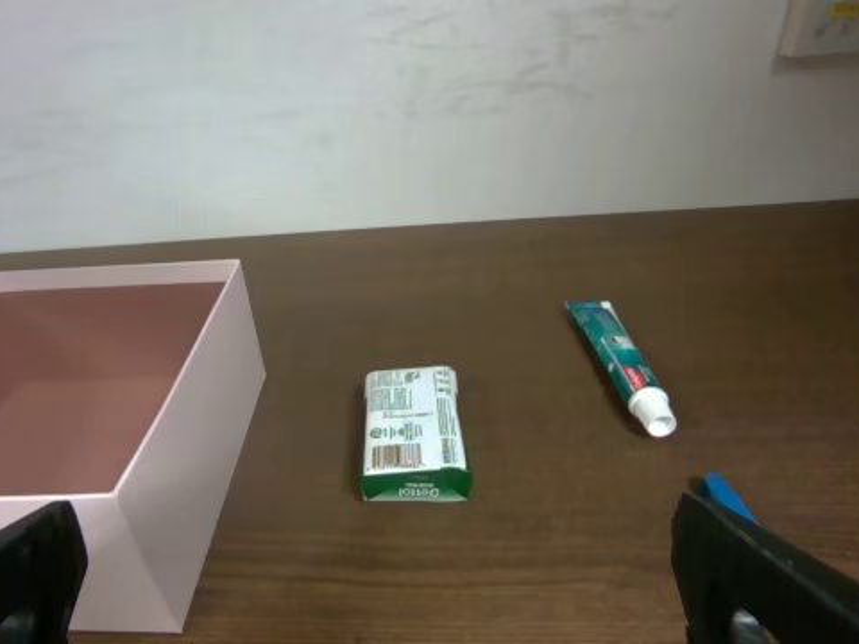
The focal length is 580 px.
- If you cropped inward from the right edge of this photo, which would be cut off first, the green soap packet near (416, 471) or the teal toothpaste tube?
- The teal toothpaste tube.
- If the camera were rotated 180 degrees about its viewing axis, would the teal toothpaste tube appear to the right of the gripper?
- No.
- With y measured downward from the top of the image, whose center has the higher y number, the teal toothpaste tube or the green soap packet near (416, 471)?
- The green soap packet.
